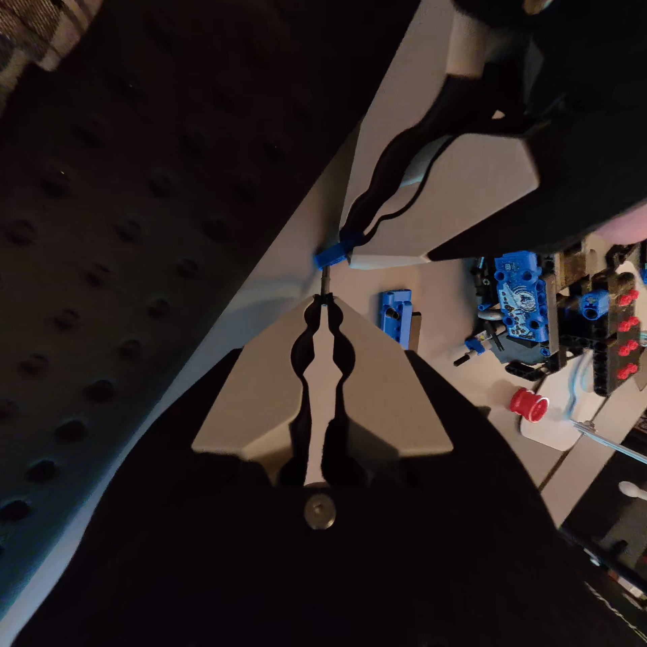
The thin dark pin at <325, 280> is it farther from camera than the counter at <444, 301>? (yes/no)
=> No.
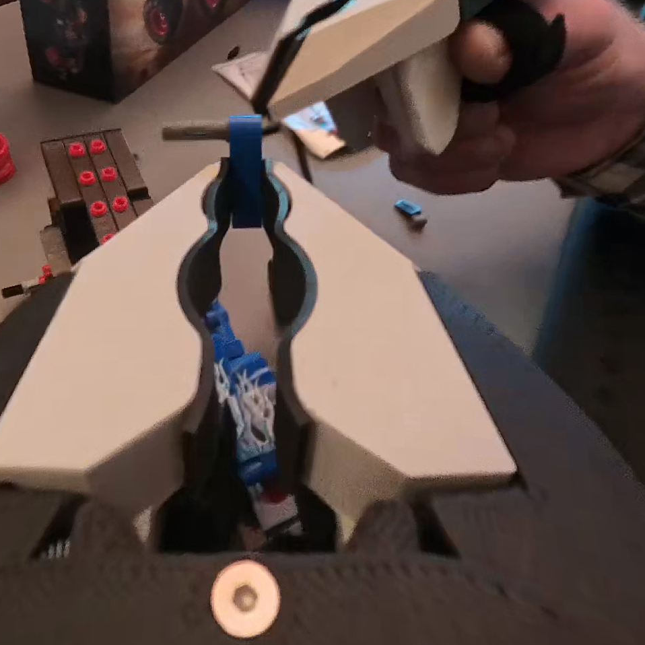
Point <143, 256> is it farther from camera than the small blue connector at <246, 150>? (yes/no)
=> No.
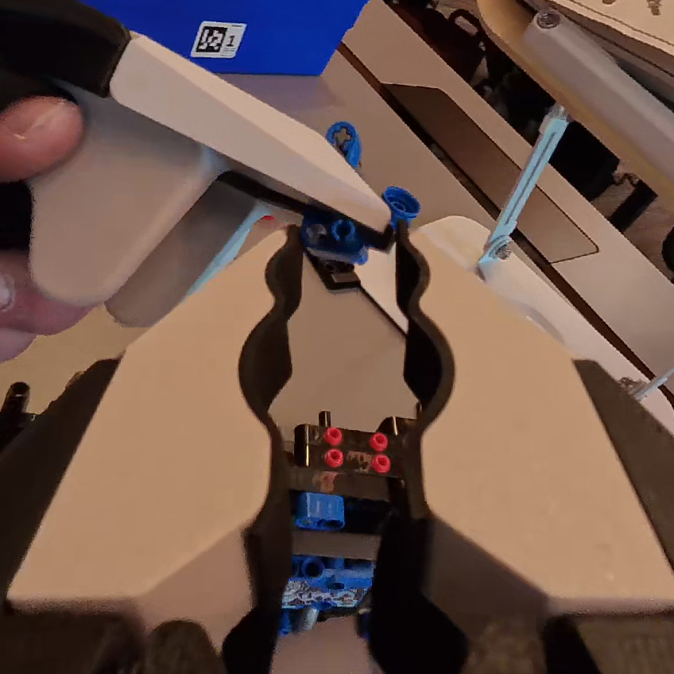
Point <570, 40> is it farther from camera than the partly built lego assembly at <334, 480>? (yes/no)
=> Yes.
